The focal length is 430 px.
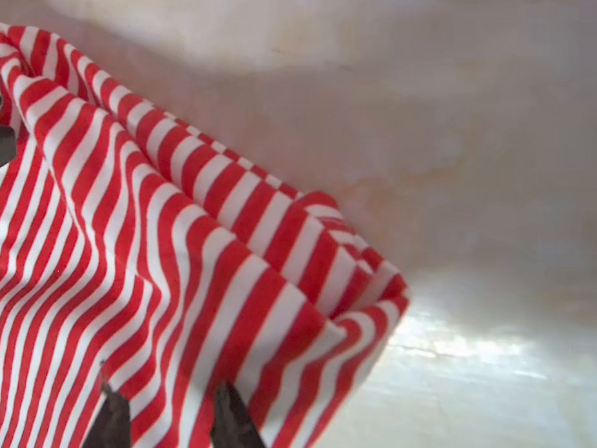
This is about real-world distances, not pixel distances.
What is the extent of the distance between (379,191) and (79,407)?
0.403 ft

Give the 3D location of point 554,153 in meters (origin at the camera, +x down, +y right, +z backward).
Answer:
(-0.014, 0.050, -0.107)

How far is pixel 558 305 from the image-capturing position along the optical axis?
0.116 meters

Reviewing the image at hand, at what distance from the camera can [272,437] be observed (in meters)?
0.101

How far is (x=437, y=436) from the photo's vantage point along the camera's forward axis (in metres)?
0.137

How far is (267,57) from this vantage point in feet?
0.383

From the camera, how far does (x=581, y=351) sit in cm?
11.8

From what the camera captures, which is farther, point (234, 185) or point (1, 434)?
point (1, 434)

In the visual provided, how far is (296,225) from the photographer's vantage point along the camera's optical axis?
0.115m

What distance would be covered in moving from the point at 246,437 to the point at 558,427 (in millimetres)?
78

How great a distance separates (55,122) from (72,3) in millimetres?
44

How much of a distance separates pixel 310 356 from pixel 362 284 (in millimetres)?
22

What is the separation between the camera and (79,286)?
0.494 feet

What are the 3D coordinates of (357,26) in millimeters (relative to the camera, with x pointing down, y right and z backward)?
(-45, 13, -108)

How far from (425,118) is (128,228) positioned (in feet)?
0.267

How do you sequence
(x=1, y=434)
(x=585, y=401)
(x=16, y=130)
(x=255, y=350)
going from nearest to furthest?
(x=255, y=350) → (x=585, y=401) → (x=16, y=130) → (x=1, y=434)

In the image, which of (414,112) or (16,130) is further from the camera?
(16,130)

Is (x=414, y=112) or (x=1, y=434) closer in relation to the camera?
(x=414, y=112)

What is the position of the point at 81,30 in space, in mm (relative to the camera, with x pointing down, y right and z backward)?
(-64, -75, -133)

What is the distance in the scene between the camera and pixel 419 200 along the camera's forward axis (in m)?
0.118

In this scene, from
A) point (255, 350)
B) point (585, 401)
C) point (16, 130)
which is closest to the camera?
point (255, 350)

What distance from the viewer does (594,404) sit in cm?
12.1

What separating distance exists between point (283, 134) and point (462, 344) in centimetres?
6.5
